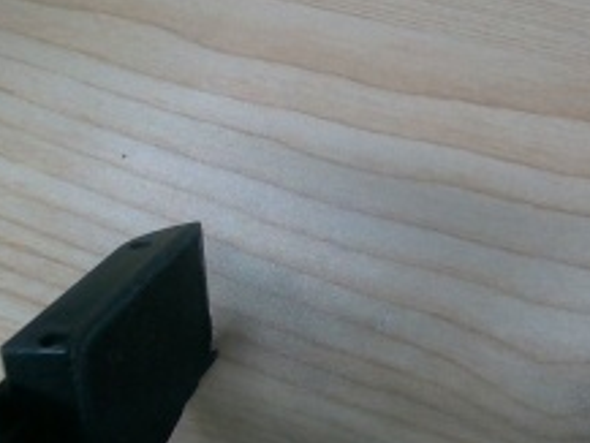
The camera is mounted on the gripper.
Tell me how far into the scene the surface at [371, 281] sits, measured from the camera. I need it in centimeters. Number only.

10.5

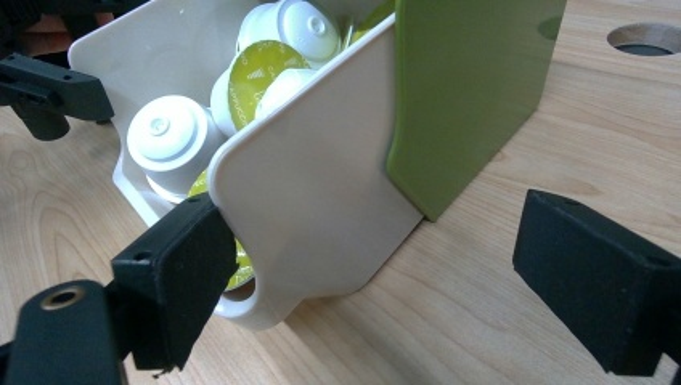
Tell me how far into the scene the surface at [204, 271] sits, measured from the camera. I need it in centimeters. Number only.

7.4

